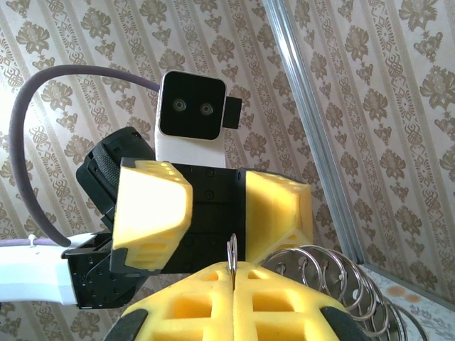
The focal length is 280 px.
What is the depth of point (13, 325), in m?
0.638
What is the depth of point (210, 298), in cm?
6.9
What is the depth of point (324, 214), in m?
0.834
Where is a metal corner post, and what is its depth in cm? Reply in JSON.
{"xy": [343, 218], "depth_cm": 82.1}
